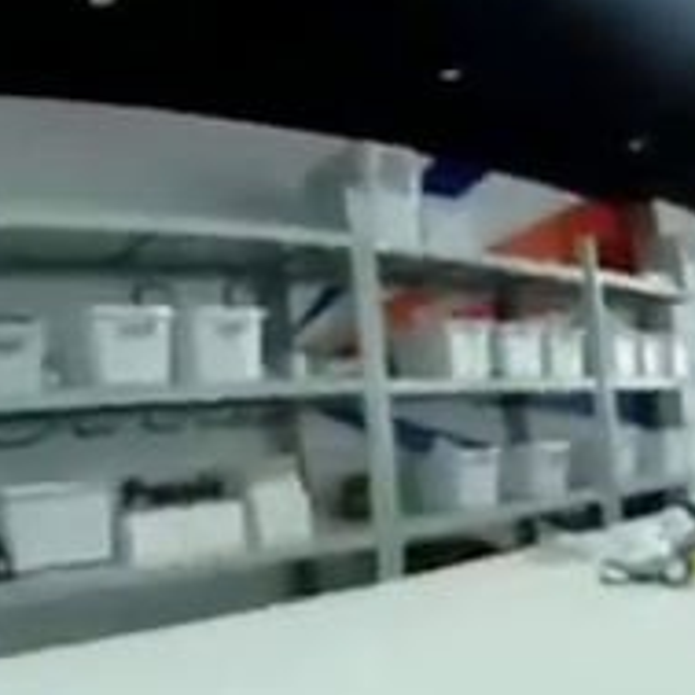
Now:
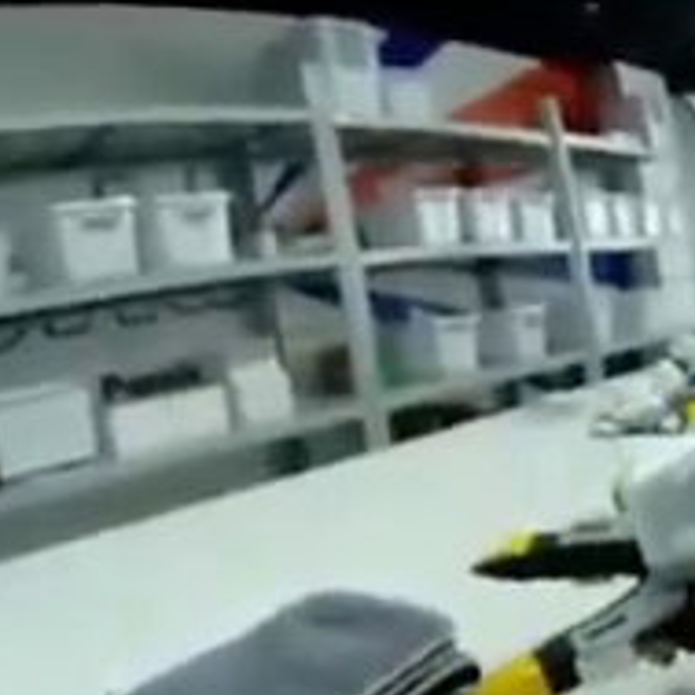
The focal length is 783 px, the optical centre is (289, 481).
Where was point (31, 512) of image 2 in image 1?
[39, 609]
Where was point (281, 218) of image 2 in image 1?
[313, 340]
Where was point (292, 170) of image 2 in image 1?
[329, 293]
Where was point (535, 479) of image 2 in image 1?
[535, 626]
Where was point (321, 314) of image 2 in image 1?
[346, 438]
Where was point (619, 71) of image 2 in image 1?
[658, 210]
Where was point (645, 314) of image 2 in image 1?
[667, 455]
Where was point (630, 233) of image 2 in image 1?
[657, 373]
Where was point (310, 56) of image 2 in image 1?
[355, 181]
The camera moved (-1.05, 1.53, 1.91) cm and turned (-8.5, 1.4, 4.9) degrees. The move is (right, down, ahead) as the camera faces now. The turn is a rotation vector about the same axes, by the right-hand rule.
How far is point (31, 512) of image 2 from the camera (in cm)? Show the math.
In image 1: (39, 609)
Lens distortion: too large to triangulate
Depth by eye: about 269.5 cm
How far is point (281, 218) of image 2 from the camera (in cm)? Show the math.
In image 1: (313, 340)
Lens distortion: too large to triangulate
Depth by eye: about 333.7 cm
